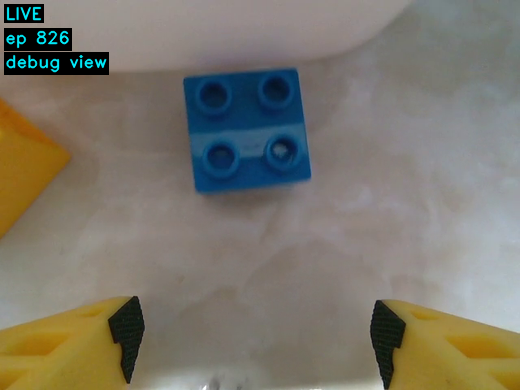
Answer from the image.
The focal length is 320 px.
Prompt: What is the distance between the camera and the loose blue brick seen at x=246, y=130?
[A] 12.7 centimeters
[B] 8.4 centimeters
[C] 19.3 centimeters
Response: [B]

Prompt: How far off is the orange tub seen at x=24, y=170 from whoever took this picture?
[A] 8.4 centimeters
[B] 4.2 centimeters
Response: [A]

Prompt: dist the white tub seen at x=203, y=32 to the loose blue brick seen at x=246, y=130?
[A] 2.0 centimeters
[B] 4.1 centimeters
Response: [B]

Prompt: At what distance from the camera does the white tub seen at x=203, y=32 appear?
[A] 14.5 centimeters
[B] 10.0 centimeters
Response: [B]

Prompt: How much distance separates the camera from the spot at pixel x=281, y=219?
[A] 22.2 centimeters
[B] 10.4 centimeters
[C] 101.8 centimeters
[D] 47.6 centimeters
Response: [B]

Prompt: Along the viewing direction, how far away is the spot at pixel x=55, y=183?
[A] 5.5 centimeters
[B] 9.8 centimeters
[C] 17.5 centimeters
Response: [B]

